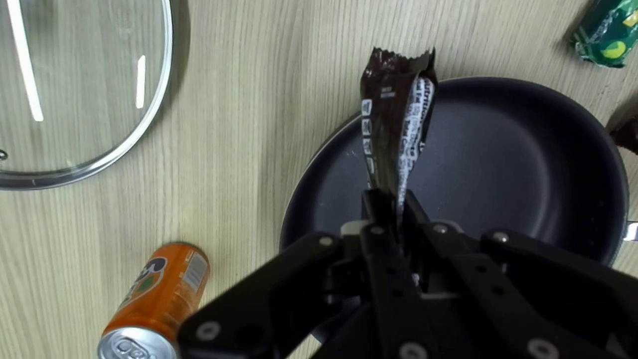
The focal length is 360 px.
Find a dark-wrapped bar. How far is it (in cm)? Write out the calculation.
Position in the image: (388, 124)
Edges: (394, 211), (400, 54)
Apparent span = √((400 − 394)² + (211 − 54)²) = 157 px
Actual span ≈ 6.4 cm
Depth = focal length × actual span ÷ apparent span = 360 × 6.4 ÷ 157 = 14.7 cm
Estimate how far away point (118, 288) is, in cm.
35.7
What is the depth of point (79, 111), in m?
0.290
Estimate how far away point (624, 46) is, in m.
0.273
